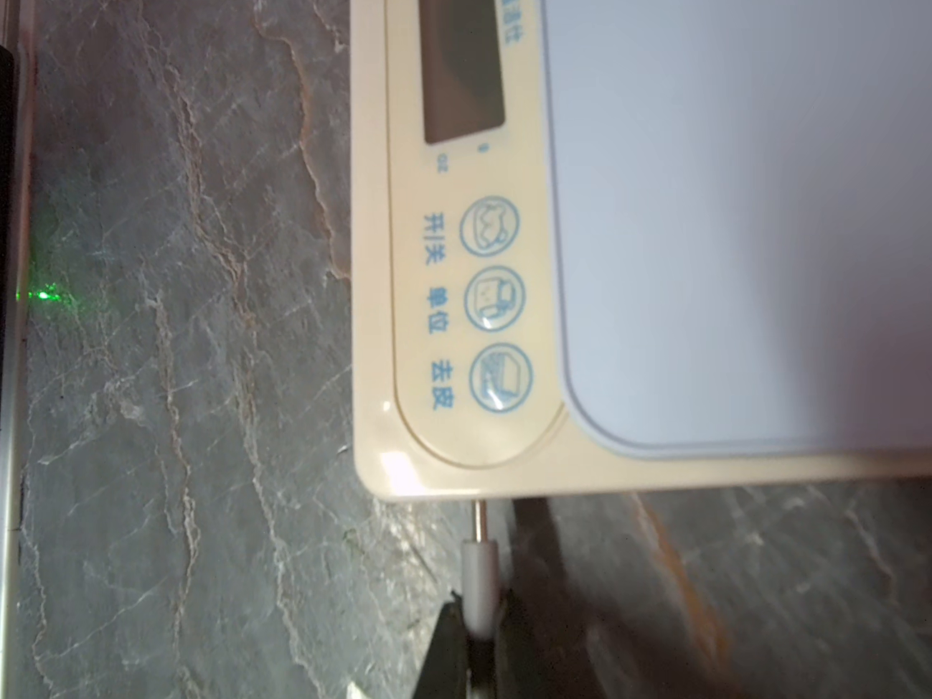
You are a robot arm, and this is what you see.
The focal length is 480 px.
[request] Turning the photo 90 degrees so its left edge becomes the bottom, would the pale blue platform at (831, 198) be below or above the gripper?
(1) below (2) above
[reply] 2
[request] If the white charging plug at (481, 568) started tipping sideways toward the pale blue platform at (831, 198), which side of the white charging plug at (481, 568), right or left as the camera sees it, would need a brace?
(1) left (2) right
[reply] 2
